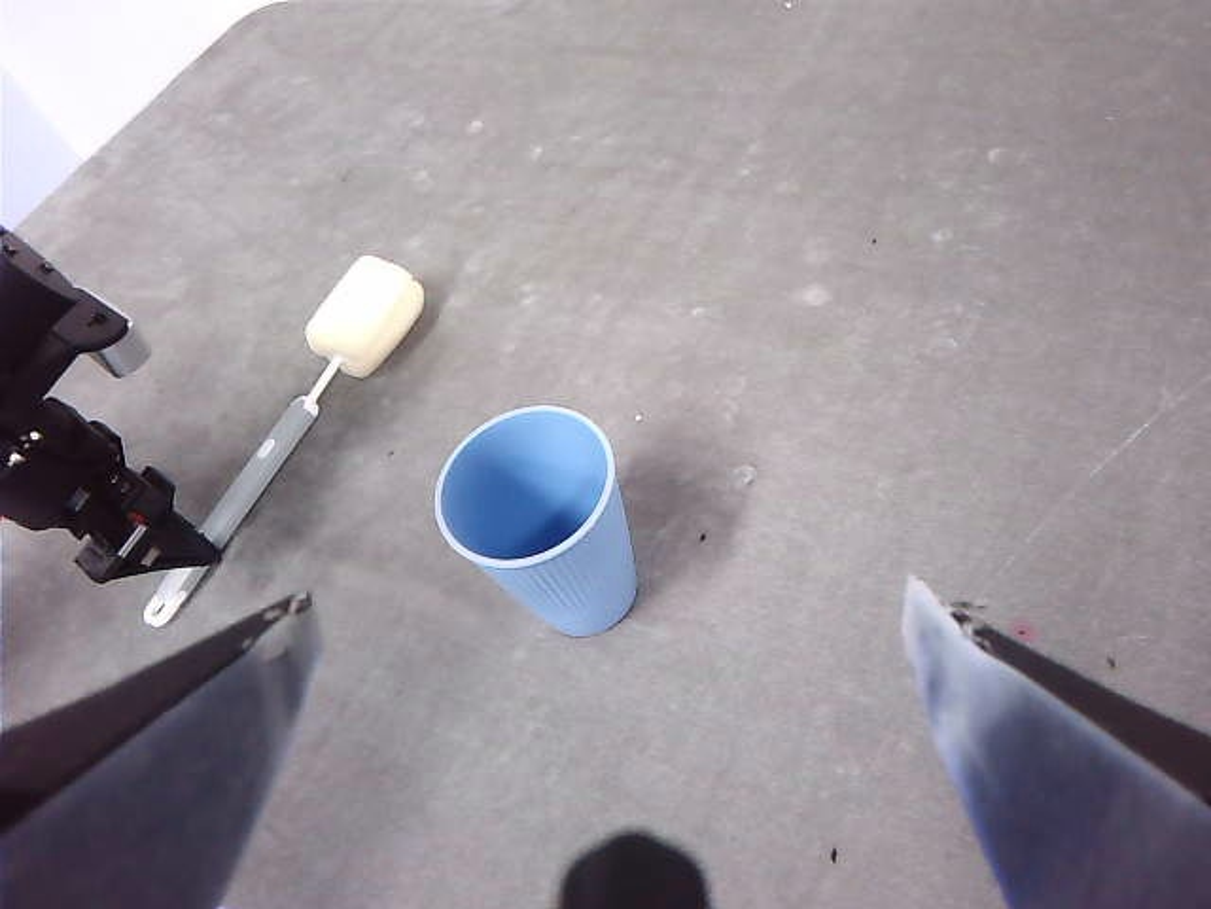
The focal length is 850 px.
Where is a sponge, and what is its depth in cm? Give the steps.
Location: (371, 307)
Edges: (330, 359), (403, 269)
Size in pixels = sqrt((403 - 330)**2 + (359 - 269)**2) = 116 px
Real size ~ 7.7 cm
Distance = focal length * real size / size in pixels = 850 * 7.7 / 116 = 56.4 cm
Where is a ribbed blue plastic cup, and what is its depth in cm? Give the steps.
Location: (526, 502)
Edges: (509, 411), (553, 626)
Size in pixels = sqrt((553 - 509)**2 + (626 - 411)**2) = 219 px
Real size ~ 11.0 cm
Distance = focal length * real size / size in pixels = 850 * 11.0 / 219 = 42.7 cm
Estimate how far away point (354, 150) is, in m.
0.759
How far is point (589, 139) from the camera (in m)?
0.688
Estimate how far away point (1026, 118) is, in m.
0.579
